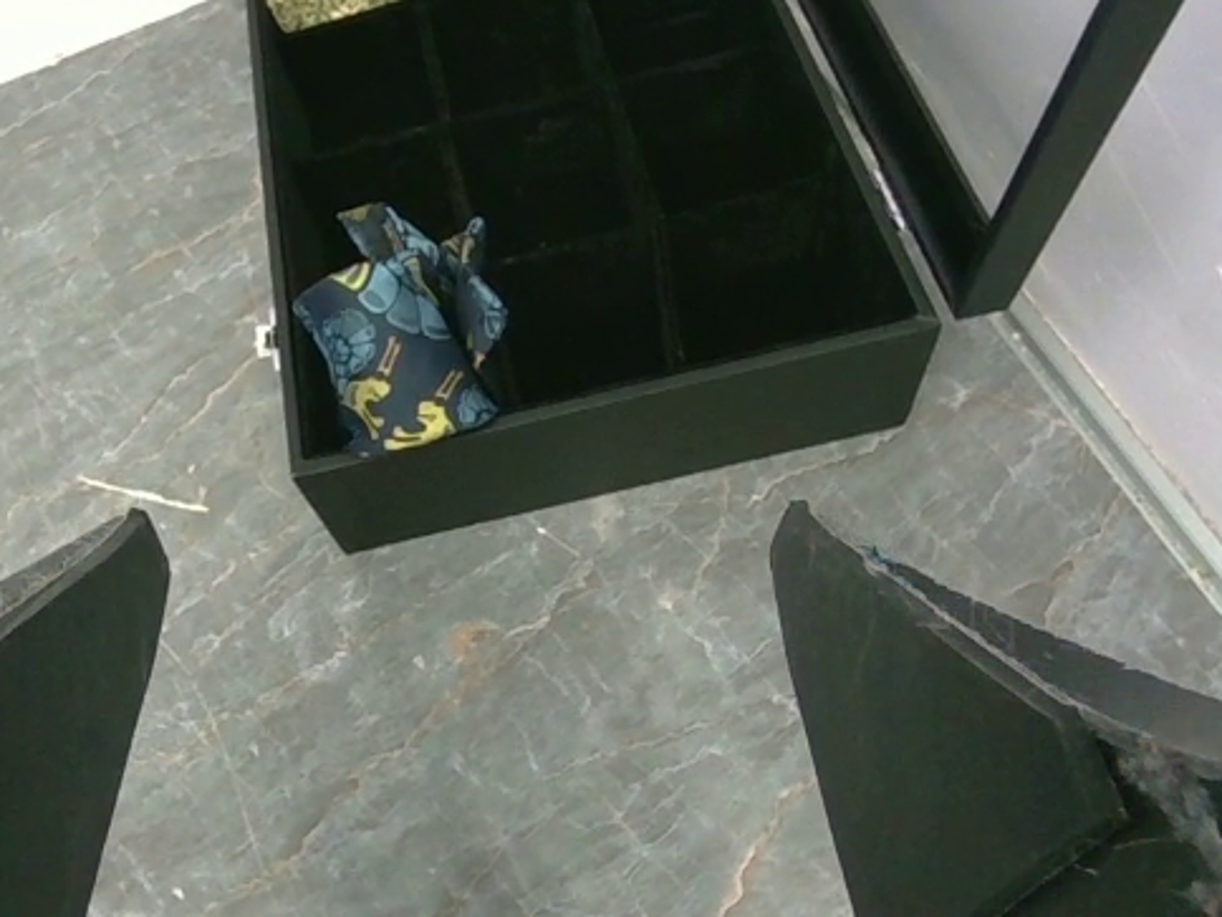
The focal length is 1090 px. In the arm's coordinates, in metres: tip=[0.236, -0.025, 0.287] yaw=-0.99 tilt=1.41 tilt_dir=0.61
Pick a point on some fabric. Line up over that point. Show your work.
Fabric: at (405, 317)
Going straight down, the gripper lands at: (609, 848)
Gap right in the picture ~ -0.054 m
Gap up in the picture ~ 0.160 m
Picture right, in the arm's axes = (cos(yaw), sin(yaw)) = (cos(-0.99), sin(-0.99)) = (0.549, -0.836)
Picture up, in the arm's axes = (-sin(yaw), cos(yaw)) = (0.836, 0.549)
Move = gap right * picture right + gap up * picture up = -0.054 * (0.549, -0.836) + 0.160 * (0.836, 0.549) = (0.104, 0.133) m
Target = tip + move = (0.236, -0.025) + (0.104, 0.133) = (0.340, 0.108) m
Distance to move = sqrt(0.104**2 + 0.133**2) = 0.169 m
Lined up to begin with (within 0.02 m)? 0.169 >= 0.02, so no
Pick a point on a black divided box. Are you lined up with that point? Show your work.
Black divided box: at (581, 102)
Going straight down, the gripper lands at: (609, 848)
Gap right in the picture ~ 0.010 m (measured in the arm's xy plane; from this camera angle, the point appears left of the landing spot)
Gap up in the picture ~ 0.310 m
Picture right, in the arm's axes = (cos(yaw), sin(yaw)) = (cos(-0.99), sin(-0.99)) = (0.549, -0.836)
Picture up, in the arm's axes = (-sin(yaw), cos(yaw)) = (0.836, 0.549)
Move = gap right * picture right + gap up * picture up = 0.010 * (0.549, -0.836) + 0.310 * (0.836, 0.549) = (0.265, 0.162) m
Target = tip + move = (0.236, -0.025) + (0.265, 0.162) = (0.501, 0.137) m
Distance to move = sqrt(0.265**2 + 0.162**2) = 0.311 m
Lined up (within 0.02 m)? 0.311 >= 0.02, so no
